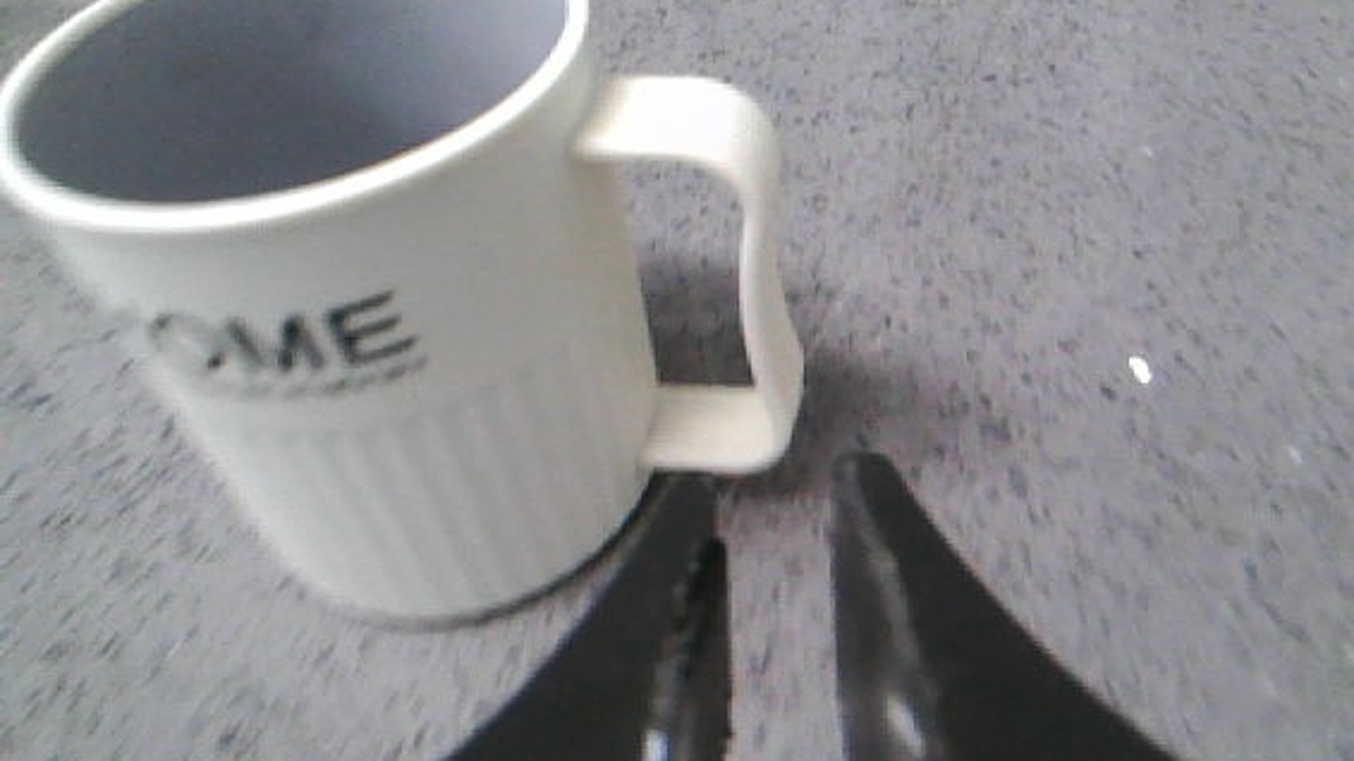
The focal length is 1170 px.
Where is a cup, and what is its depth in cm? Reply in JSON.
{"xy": [360, 259], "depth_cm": 14.1}
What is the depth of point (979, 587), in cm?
8.9
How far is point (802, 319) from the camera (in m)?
0.242
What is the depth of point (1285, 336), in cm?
22.8
